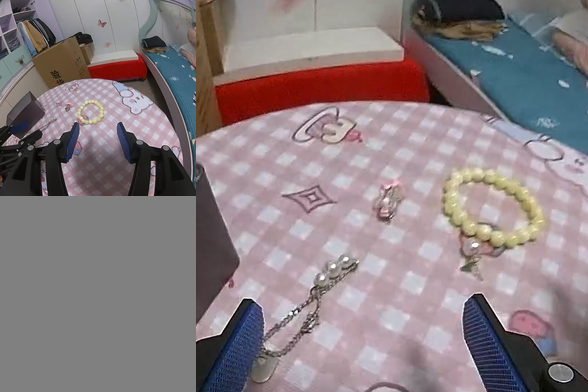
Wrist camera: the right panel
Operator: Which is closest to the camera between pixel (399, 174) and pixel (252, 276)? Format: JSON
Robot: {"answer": "pixel (252, 276)"}
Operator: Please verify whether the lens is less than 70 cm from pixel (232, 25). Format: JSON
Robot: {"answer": false}
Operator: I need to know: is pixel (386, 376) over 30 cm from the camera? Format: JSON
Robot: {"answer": false}
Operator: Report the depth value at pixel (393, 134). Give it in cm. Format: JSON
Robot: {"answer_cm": 27.9}
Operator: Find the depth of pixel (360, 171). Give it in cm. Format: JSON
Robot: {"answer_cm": 24.4}
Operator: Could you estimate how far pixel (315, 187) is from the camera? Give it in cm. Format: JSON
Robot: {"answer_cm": 22.9}
